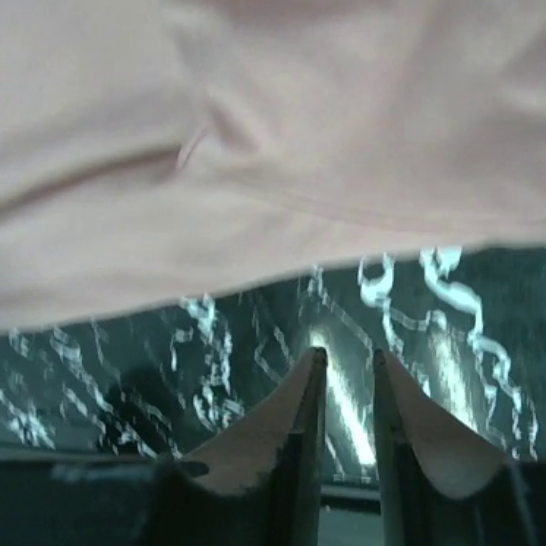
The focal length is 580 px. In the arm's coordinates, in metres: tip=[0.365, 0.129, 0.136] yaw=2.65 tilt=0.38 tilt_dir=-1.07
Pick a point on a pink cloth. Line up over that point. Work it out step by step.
Pink cloth: pixel (135, 119)
Going straight down, the gripper lands at: (434, 180)
Offset right in the image ~ -0.150 m
Offset up in the image ~ 0.001 m
Image right, in the arm's axes = (cos(yaw), sin(yaw)) = (cos(2.65), sin(2.65)) = (-0.882, 0.472)
Image up, in the arm's axes = (-sin(yaw), cos(yaw)) = (-0.472, -0.882)
Move = offset right * image right + offset up * image up = -0.150 * (-0.882, 0.472) + 0.001 * (-0.472, -0.882) = (0.132, -0.072) m
New position = tip + move = (0.365, 0.129) + (0.132, -0.072) = (0.497, 0.057) m
Distance to move = sqrt(0.132**2 + (-0.072)**2) = 0.150 m
Already lined up (within 0.02 m)? 0.150 >= 0.02, so no
